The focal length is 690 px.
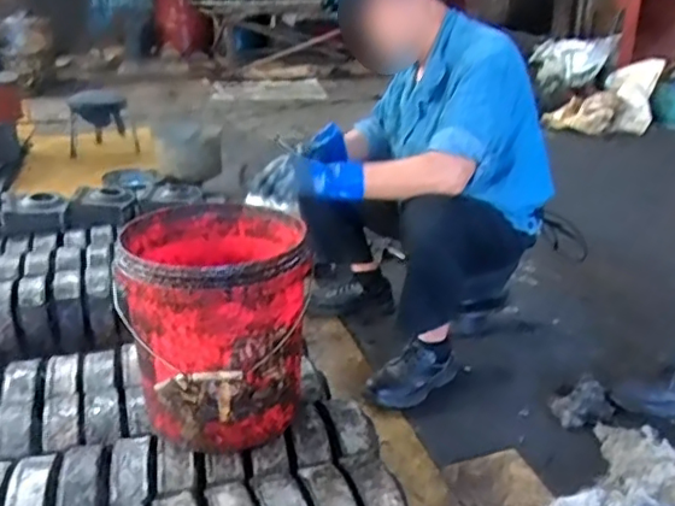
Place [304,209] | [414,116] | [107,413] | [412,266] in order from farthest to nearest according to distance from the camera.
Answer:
[304,209], [414,116], [412,266], [107,413]

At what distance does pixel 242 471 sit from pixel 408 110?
0.954 m

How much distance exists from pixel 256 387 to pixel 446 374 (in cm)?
64.3

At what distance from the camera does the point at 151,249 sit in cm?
119.7

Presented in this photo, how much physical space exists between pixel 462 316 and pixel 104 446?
91.7cm

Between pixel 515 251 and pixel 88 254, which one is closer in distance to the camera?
pixel 515 251

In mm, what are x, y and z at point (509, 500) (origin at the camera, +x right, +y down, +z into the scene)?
(309, 446, 1244)

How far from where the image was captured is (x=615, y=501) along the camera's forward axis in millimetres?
1133

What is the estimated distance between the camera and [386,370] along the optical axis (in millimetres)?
1528

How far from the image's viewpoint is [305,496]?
1.022 m

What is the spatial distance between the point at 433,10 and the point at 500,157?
0.522m

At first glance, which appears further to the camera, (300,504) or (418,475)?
(418,475)

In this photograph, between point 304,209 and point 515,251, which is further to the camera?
point 304,209

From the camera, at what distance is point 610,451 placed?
4.356ft

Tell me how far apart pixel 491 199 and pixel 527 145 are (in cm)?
16.3

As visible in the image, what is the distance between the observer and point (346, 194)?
1.402 metres

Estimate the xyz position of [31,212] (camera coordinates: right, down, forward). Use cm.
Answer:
(-89.0, -11.8, 201.1)

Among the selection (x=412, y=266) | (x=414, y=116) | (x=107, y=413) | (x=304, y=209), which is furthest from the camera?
(x=304, y=209)

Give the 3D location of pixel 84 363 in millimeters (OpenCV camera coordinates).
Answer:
(-492, 215, 1347)

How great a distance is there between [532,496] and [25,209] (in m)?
1.575

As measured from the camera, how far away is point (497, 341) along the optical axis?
68.24 inches

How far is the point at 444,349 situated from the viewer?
1.590 m

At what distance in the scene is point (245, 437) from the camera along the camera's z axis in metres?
1.108
